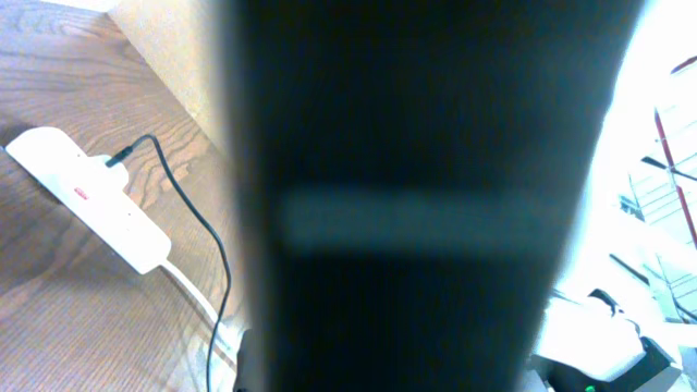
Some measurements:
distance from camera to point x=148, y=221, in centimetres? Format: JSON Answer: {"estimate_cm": 48.4}
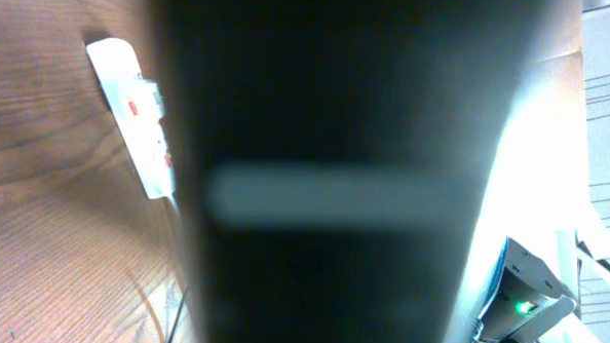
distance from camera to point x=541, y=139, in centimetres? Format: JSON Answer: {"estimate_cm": 74.4}
